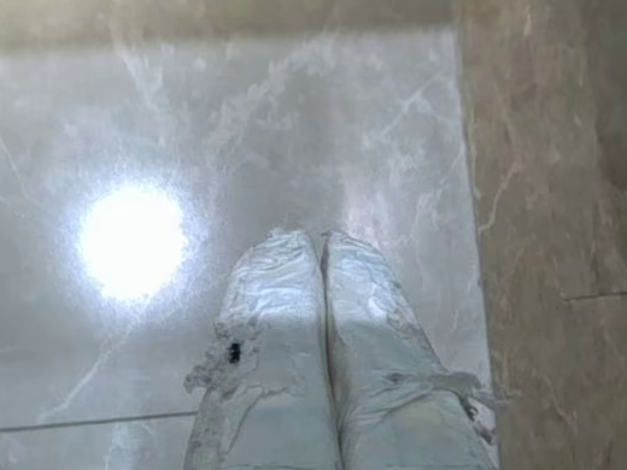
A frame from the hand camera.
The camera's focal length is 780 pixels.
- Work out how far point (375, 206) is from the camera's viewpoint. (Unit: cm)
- Estimated at 73.0 centimetres.
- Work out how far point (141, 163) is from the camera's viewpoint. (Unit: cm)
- Estimated at 69.8 centimetres.
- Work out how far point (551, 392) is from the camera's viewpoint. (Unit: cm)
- Estimated at 60.4 centimetres.
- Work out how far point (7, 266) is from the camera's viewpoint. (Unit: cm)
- Estimated at 66.5 centimetres.
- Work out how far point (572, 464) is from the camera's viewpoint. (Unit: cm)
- Estimated at 58.0 centimetres.
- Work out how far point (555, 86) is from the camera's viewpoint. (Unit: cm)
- Estimated at 58.4 centimetres.
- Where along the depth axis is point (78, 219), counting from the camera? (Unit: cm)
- That's 68.1 centimetres.
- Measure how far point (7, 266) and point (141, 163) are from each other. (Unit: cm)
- About 15.0 centimetres.
